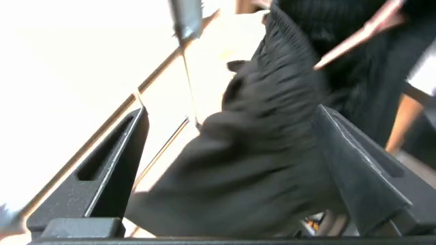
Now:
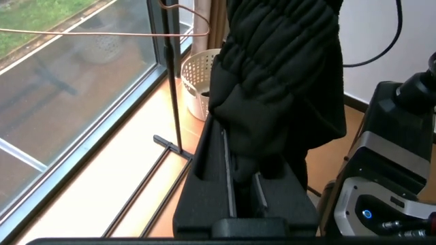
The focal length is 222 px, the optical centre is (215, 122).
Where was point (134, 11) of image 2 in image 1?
out of view
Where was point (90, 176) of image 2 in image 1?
hidden
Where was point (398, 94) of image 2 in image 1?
out of view
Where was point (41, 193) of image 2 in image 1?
[70, 154]
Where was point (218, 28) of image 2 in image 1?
out of view
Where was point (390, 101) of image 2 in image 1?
out of view
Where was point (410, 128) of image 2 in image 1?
out of view
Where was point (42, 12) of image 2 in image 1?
out of view
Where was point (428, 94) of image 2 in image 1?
out of view
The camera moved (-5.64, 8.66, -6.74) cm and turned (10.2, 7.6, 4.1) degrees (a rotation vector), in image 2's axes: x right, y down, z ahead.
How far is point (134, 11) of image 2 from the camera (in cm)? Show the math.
Same point in image 1: out of view, so can't triangulate
Estimated depth ~ 121.4 cm
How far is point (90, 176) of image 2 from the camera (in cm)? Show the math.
Same point in image 1: hidden, so can't triangulate
Estimated depth ~ 131.8 cm
